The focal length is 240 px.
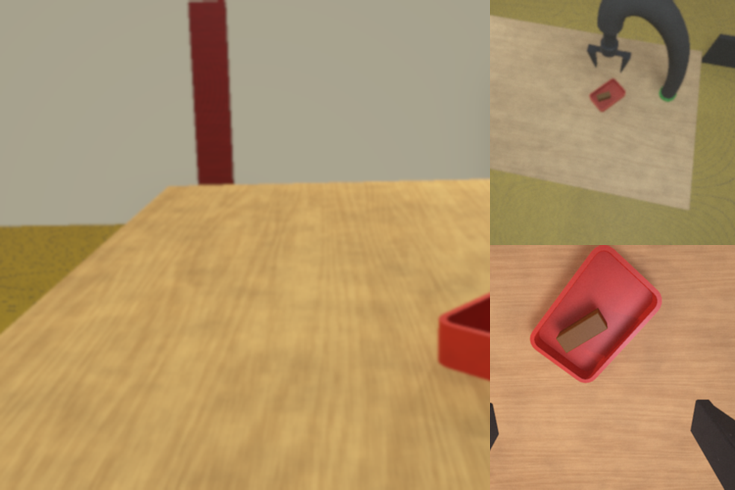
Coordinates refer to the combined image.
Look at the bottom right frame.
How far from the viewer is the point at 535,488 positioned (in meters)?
0.492

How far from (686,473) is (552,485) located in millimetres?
270

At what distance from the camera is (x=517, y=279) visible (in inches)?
13.05

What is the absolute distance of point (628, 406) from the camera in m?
0.422

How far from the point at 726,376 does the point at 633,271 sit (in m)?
0.232

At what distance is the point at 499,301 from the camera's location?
13.45 inches

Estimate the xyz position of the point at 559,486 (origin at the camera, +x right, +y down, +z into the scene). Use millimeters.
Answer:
(-109, 242, 492)

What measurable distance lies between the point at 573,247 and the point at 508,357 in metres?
0.190

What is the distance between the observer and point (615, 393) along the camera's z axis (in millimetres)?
410

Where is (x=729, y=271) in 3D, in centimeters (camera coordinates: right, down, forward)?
(15.9, -13.1, 34.2)

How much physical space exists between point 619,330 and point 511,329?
163 millimetres

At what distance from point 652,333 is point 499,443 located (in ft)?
1.111

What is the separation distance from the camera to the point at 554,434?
439mm

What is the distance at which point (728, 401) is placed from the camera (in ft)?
1.399

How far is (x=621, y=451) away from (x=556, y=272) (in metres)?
0.329

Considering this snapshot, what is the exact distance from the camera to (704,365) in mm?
397

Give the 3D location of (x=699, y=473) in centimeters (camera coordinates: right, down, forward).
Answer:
(17.1, 20.7, 49.1)

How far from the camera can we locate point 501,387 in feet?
1.302
